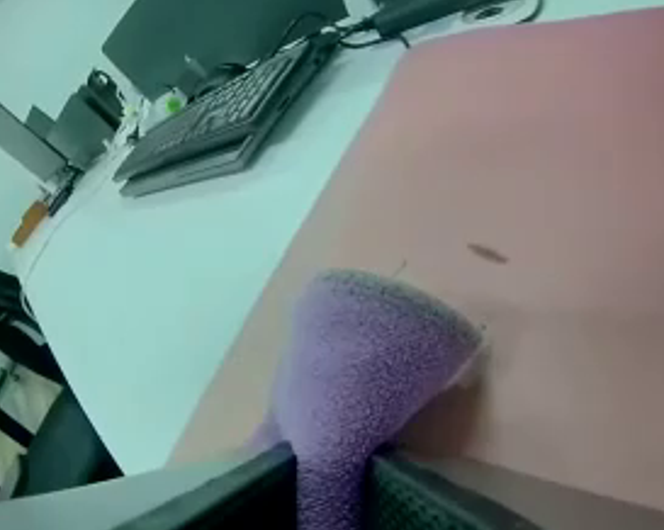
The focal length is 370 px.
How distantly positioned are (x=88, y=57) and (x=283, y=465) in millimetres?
4556

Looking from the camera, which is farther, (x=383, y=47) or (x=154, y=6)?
(x=154, y=6)

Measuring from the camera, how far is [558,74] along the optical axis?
193 millimetres

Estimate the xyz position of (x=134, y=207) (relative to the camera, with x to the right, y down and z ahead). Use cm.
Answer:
(-30.4, -8.8, 52.5)

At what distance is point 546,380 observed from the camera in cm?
11.2

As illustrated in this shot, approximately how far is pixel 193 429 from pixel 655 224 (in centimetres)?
23.9

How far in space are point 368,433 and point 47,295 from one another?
2.279 feet

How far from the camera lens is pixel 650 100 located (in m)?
0.145

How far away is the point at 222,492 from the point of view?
0.071m

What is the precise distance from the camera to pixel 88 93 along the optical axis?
1074 mm

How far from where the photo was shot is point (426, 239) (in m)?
0.178

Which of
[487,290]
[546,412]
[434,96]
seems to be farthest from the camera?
[434,96]

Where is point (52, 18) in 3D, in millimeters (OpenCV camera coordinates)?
(-2878, -2527, 2806)

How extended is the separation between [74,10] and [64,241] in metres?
4.028

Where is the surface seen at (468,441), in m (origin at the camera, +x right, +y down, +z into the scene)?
(0.046, 0.060, 0.114)

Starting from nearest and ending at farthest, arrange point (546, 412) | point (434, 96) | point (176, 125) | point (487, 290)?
1. point (546, 412)
2. point (487, 290)
3. point (434, 96)
4. point (176, 125)

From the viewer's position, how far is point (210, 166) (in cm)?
37.4

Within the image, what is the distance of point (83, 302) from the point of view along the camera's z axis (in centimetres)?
41.6

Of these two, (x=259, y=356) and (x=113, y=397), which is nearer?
(x=259, y=356)

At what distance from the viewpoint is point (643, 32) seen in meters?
0.172

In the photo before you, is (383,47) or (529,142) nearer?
(529,142)

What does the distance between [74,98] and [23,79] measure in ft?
9.659

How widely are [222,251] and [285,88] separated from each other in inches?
7.69
